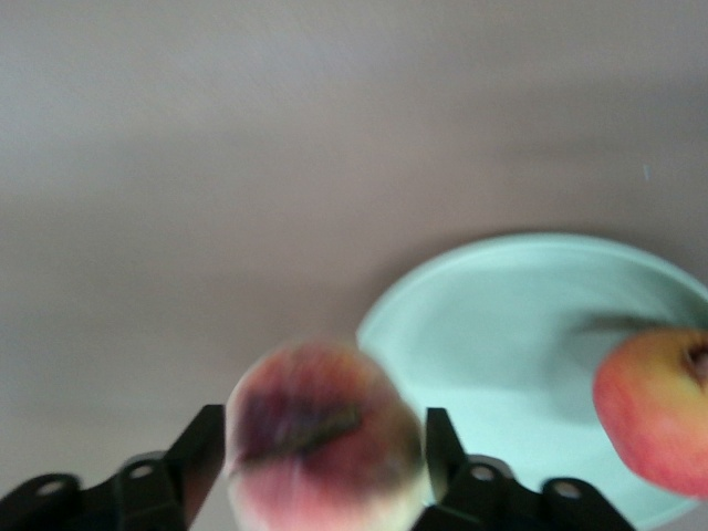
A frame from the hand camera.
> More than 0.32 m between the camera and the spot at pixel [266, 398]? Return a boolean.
False
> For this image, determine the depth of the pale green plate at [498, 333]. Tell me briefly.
Looks like 0.258 m.
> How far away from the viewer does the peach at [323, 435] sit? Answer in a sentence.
That's 0.130 m.
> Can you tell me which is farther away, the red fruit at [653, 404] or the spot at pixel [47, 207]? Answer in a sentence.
The spot at pixel [47, 207] is deeper.
